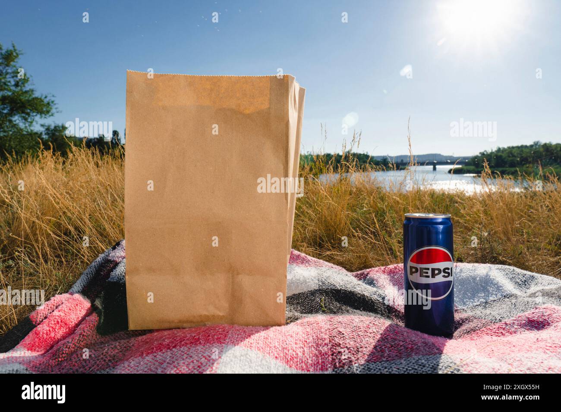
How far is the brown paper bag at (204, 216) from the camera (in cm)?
45.4
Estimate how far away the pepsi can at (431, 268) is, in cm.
46.2
